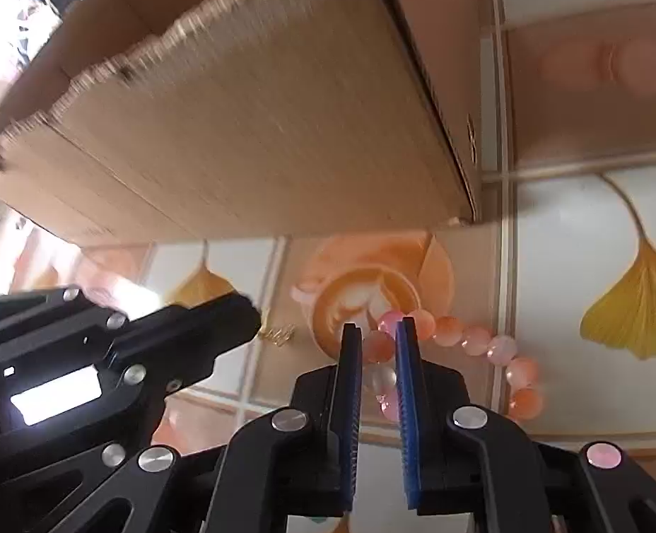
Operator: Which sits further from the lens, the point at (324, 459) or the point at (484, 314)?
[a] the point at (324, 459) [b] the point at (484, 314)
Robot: b
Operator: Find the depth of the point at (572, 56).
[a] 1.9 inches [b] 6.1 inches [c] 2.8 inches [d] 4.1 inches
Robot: b
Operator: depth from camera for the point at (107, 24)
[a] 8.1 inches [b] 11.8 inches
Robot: b
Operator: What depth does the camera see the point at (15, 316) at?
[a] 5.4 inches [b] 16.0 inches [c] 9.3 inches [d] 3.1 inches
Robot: a
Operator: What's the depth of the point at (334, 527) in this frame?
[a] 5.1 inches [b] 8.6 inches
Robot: a
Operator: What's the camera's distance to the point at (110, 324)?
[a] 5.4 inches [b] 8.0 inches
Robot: a
